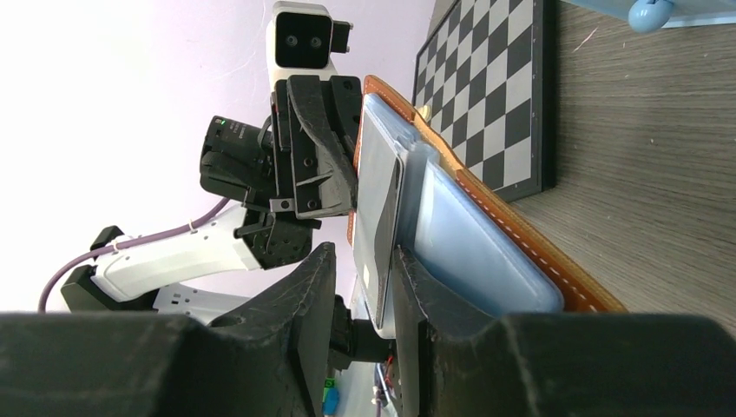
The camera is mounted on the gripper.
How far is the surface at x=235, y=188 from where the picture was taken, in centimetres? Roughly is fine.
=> Looks like 35 cm.
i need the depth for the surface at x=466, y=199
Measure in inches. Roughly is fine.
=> The surface at x=466, y=199 sits about 4 in away.
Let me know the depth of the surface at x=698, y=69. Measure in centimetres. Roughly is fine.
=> The camera is 21 cm from the surface at x=698, y=69.
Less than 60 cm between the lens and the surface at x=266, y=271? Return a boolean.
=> false
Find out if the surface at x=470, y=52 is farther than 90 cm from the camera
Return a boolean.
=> false
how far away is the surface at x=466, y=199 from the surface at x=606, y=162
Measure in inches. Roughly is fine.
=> Approximately 8 in.
